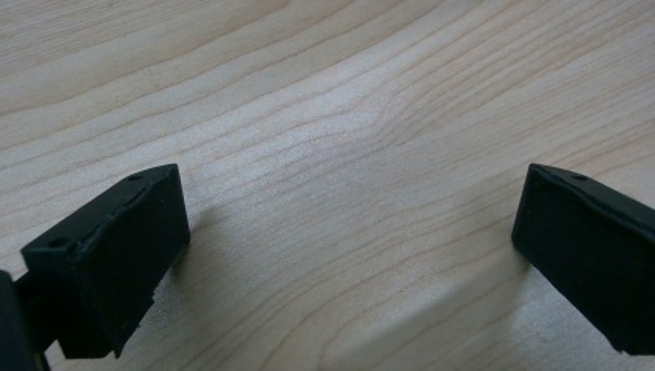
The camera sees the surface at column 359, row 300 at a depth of 9.1 centimetres.
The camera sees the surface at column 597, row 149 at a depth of 11.0 centimetres.
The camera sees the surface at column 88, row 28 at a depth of 12.5 centimetres.
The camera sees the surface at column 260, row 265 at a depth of 9.5 centimetres.
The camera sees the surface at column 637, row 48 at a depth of 12.6 centimetres.
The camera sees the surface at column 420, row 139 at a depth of 11.0 centimetres.
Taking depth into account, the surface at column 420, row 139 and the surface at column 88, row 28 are 12.9 centimetres apart.
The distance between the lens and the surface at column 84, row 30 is 12.5 centimetres.
